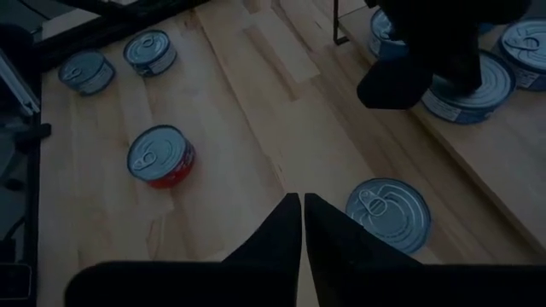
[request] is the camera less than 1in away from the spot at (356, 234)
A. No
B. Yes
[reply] A.
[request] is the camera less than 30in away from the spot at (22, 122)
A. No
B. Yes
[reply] B.
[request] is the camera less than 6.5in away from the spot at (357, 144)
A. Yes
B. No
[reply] B.
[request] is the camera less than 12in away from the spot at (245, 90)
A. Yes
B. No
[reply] B.
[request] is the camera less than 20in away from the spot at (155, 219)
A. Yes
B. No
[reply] A.
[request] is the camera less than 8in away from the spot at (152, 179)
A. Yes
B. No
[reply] B.
